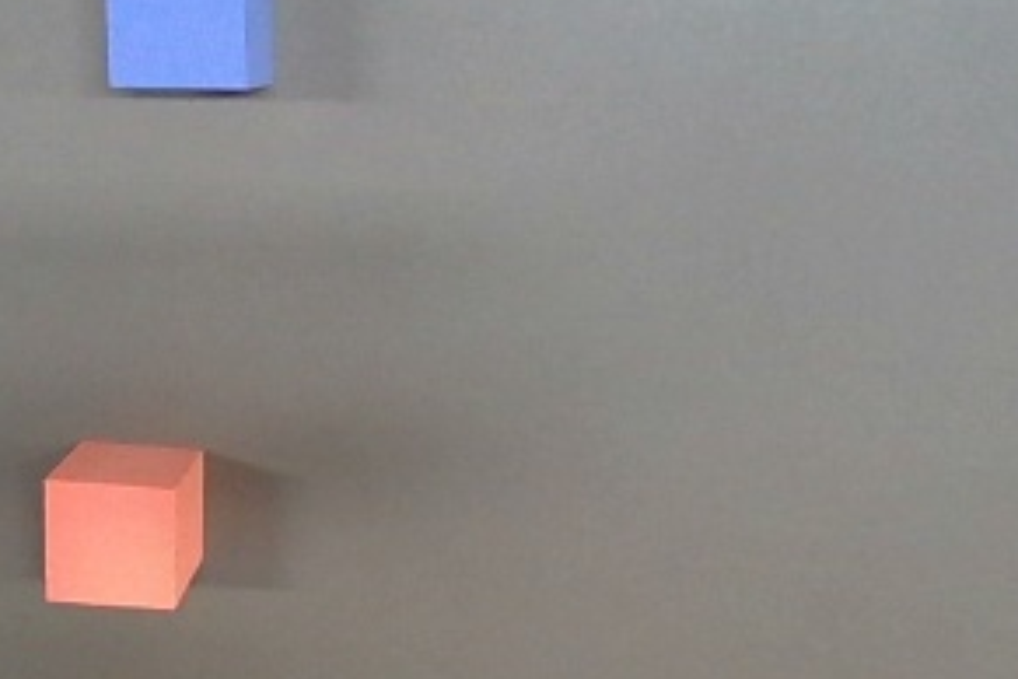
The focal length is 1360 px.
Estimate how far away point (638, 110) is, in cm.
62.4
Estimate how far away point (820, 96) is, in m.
0.619
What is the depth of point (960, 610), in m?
0.672
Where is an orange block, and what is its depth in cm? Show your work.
Pixel: (124, 505)
Edges: (124, 446), (124, 607)
Size in the image = 607 - 446 = 161 px
Physical size: about 7.7 cm
Distance from the camera = focal length * physical size / size in the image = 1360 * 7.7 / 161 = 65.0 cm
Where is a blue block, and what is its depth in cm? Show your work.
Pixel: (183, 5)
Edges: (106, 17), (271, 17)
Size in the image = 271 - 106 = 165 px
Physical size: about 6.9 cm
Distance from the camera = focal length * physical size / size in the image = 1360 * 6.9 / 165 = 56.9 cm
